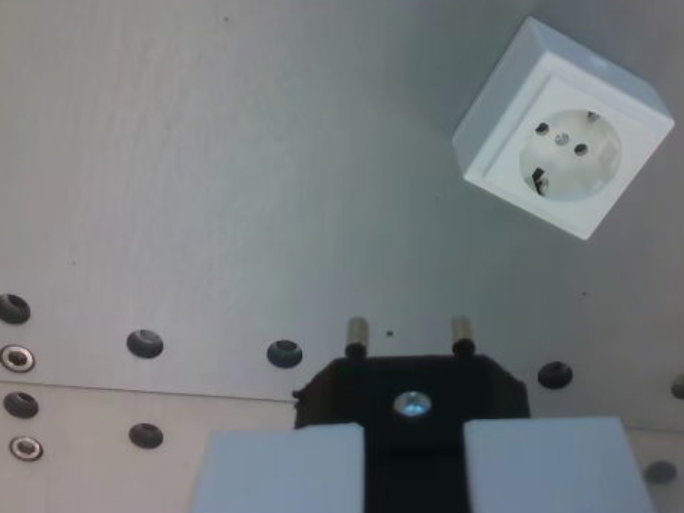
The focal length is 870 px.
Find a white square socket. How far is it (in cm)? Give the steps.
Pixel: (560, 127)
Opposite edges: (485, 85), (631, 179)
Span in pixels = sqrt((631 - 485)^2 + (179 - 85)^2) = 174 px
Physical span ≈ 7.4 cm
Distance = focal length * physical span / span in pixels = 870 * 7.4 / 174 = 37.0 cm
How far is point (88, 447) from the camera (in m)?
0.476
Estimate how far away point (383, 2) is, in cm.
37.1
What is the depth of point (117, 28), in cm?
37.5
